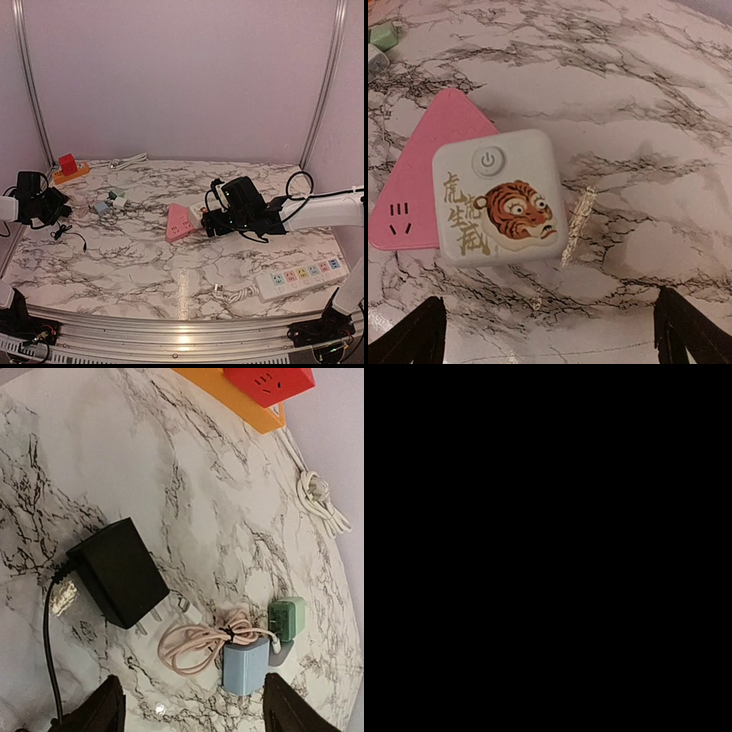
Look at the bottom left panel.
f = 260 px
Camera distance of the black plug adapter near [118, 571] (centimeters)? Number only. 12.5
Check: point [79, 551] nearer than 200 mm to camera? Yes.
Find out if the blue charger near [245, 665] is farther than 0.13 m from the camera Yes.
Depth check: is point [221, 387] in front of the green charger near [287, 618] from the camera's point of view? Yes.
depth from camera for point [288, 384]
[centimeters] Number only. 17.8
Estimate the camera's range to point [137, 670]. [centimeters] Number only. 15.3
